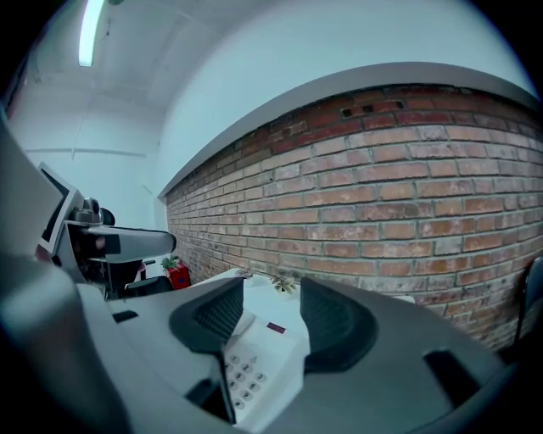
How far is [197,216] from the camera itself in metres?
0.94

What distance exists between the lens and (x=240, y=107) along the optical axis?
0.42 meters

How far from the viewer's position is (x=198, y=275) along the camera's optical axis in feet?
3.39

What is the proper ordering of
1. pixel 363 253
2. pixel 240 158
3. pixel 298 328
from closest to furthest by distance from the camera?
pixel 298 328 < pixel 363 253 < pixel 240 158

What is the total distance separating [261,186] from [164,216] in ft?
6.20

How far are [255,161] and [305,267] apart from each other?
0.50 meters

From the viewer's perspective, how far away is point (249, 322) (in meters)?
0.22

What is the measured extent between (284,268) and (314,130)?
54.1cm

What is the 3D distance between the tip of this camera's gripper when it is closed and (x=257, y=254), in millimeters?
494

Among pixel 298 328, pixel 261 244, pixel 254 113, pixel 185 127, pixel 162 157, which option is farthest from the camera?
pixel 162 157

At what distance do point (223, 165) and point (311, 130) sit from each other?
52.6 centimetres

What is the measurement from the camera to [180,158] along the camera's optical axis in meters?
0.81

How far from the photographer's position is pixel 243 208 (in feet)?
2.04

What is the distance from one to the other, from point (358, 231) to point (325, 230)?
0.10 metres

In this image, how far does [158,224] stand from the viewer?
154.3 centimetres

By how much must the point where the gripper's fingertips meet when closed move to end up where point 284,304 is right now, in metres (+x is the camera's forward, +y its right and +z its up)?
(0.250, 0.051, -0.227)

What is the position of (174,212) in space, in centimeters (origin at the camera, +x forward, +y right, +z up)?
(135.9, -118.0, 4.5)

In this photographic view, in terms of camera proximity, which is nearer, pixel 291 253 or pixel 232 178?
pixel 291 253

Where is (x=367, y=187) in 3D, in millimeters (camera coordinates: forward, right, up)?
(324, 288, 84)

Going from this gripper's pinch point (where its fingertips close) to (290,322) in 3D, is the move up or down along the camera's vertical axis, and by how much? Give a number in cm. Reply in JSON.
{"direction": "down", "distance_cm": 23.0}

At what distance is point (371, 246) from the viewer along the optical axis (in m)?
0.32

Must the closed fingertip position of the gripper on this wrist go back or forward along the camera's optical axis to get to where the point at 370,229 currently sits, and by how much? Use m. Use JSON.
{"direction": "forward", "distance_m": 0.218}

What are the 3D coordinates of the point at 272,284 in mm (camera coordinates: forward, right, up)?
(361, 6, -207)

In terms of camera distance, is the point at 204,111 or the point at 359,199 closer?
the point at 359,199

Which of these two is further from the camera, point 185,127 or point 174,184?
point 174,184

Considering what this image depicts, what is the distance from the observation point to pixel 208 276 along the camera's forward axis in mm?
905

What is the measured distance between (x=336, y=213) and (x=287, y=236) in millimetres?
201
